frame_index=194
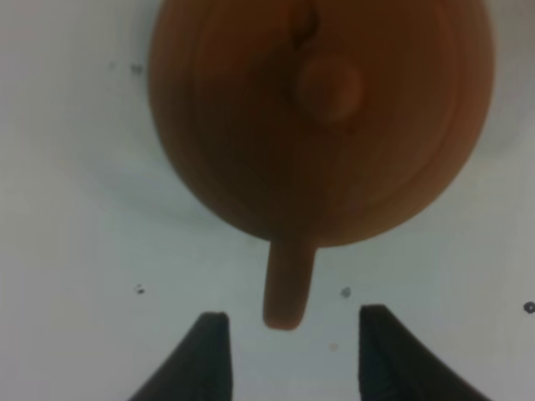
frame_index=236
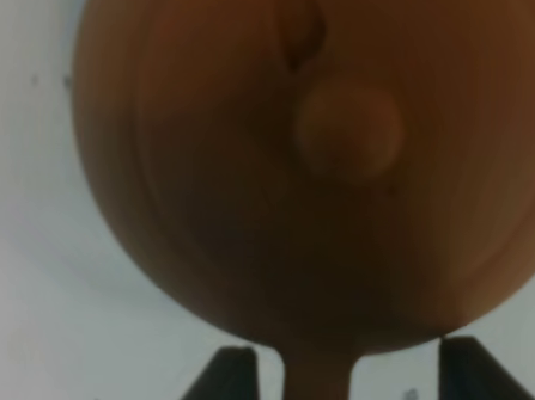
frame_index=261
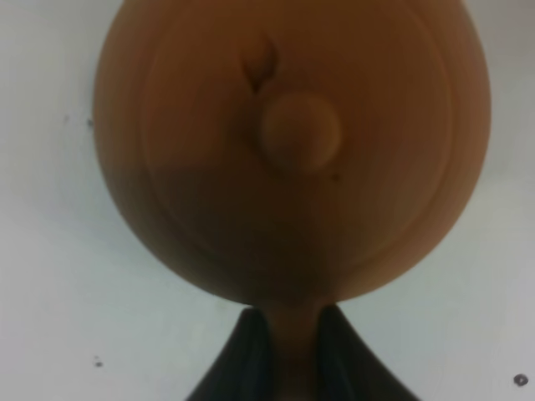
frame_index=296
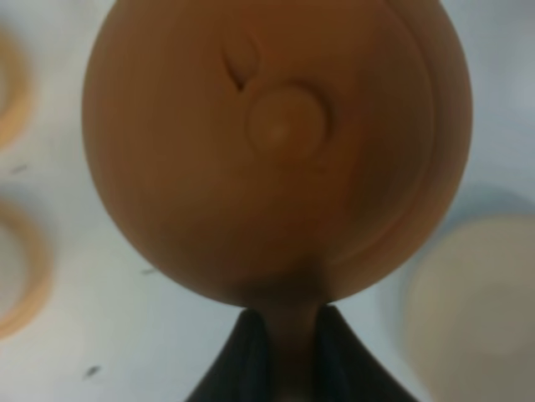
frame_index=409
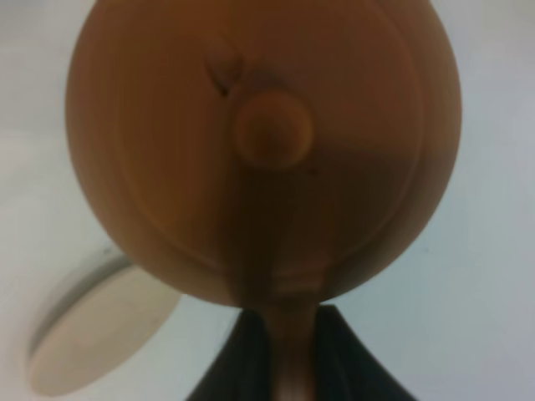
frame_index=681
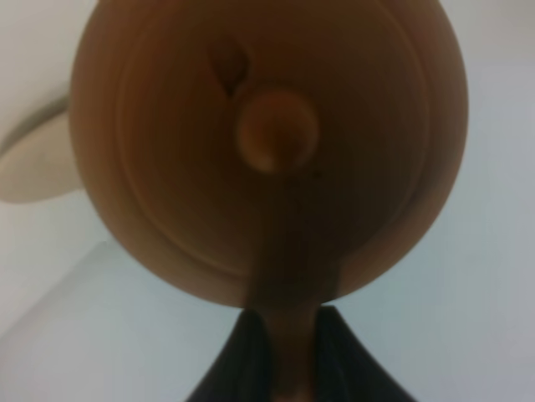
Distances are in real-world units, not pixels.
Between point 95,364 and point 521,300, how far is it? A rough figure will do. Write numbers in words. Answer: thirty-nine centimetres
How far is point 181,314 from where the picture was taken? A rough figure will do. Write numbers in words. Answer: forty-six centimetres
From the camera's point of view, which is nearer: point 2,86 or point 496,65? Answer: point 2,86
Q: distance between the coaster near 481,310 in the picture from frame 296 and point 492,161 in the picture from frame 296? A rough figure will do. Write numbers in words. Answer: eight centimetres
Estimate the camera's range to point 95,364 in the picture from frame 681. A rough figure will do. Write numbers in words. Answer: fifty centimetres
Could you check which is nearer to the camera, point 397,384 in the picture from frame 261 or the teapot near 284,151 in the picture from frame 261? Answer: point 397,384 in the picture from frame 261
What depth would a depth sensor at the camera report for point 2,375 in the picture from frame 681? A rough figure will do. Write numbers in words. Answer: fifty-four centimetres
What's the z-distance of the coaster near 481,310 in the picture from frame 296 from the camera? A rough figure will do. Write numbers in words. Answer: twenty-seven centimetres
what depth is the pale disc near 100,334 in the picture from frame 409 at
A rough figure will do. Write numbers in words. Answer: thirty-three centimetres
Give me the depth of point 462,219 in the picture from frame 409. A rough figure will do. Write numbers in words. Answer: thirty-nine centimetres
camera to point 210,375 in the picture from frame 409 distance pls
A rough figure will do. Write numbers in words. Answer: nine centimetres
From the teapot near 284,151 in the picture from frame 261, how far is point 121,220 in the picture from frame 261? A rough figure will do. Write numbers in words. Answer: six centimetres
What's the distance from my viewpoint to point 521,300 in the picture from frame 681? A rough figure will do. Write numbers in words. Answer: forty-two centimetres
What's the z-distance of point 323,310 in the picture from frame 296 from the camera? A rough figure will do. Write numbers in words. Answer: eleven centimetres
